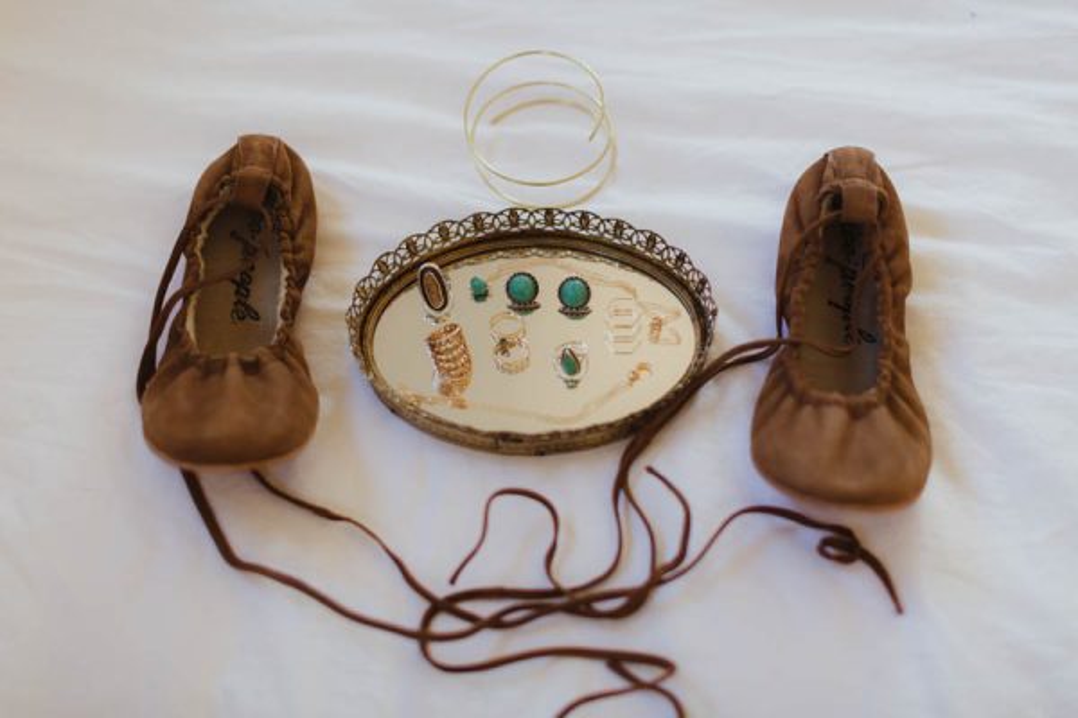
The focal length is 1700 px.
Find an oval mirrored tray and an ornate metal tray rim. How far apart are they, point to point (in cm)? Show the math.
Oval mirrored tray: at (530, 327), depth ≈ 109.5 cm
Ornate metal tray rim: at (509, 230), depth ≈ 113.0 cm
Offset in the image plane ≈ 6.7 cm
Depth offset = 113.0 − 109.5 = 3.5 cm
Distance = √(offset in the image plane² + depth offset²) = √(6.7² + 3.5²) = 7.6 cm
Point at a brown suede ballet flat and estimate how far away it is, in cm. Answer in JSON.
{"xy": [843, 345], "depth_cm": 107.7}
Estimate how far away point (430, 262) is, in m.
1.107
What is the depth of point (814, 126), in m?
1.235
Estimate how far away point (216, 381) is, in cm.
101.3
